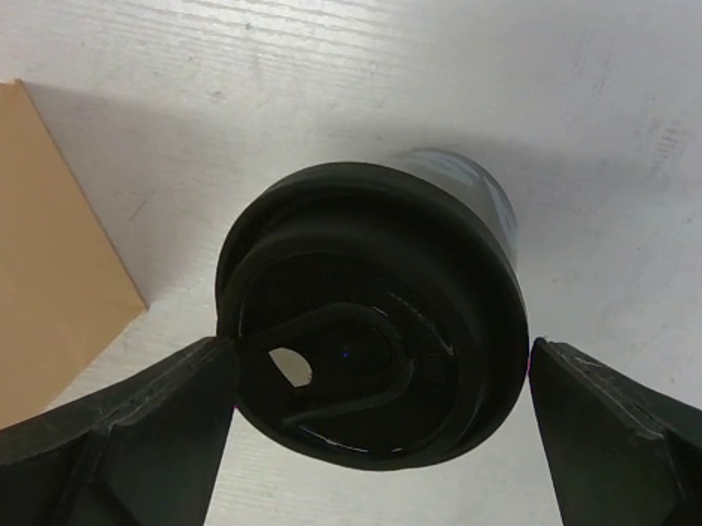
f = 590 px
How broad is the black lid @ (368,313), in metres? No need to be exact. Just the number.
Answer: 0.08
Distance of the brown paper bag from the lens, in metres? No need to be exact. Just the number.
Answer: 0.20
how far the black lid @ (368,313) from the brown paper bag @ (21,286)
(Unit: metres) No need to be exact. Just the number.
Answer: 0.14
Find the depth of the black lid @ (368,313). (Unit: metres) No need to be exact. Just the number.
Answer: 0.14
